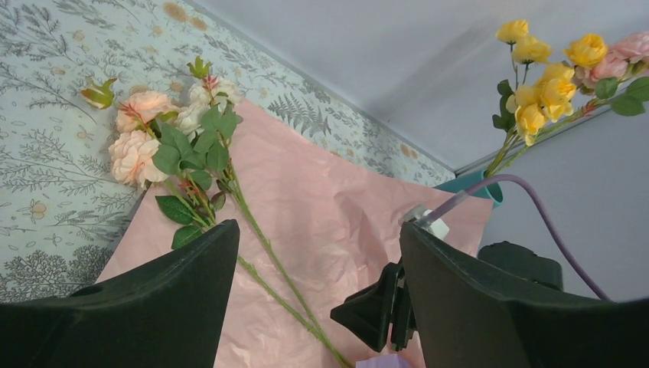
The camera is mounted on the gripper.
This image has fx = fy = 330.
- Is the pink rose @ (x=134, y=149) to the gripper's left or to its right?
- left
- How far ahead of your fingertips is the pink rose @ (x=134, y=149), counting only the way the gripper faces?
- 7.1 in
